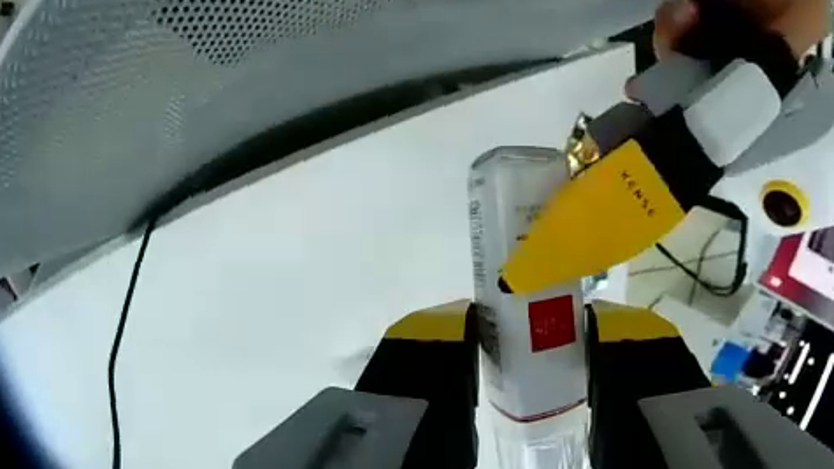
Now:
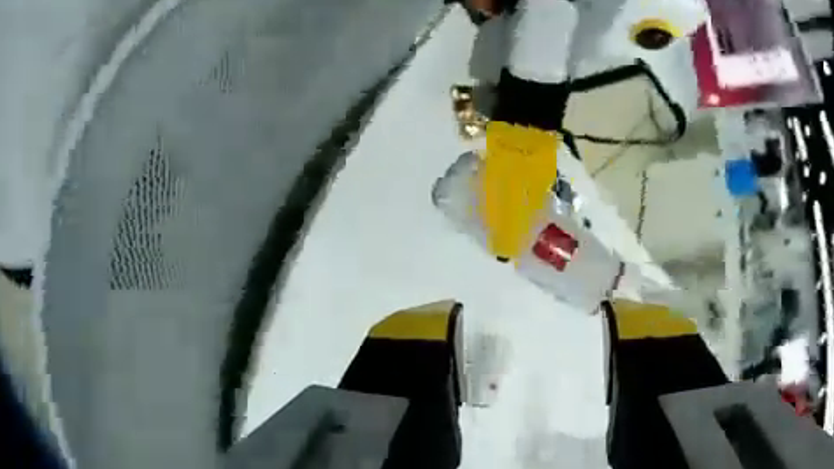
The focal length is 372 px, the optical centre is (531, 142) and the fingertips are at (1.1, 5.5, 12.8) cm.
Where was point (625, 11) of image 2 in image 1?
[785, 161]
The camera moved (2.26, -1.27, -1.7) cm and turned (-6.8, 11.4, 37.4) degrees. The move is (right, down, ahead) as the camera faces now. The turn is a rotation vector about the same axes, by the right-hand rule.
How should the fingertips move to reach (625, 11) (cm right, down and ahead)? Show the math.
Same point in image 1: (785, 161)
Lens distortion: too large to triangulate
Depth by eye ≈ 17.1 cm
Right of the camera ≈ 4.6 cm
Down from the camera ≈ -6.4 cm
From the fingertips = (right, down, depth) - fingertips = (4.6, -6.4, 17.1) - (1.1, 5.5, 12.8) = (3.5, -11.9, 4.3) cm
Would closing now pinch that exact spot? no
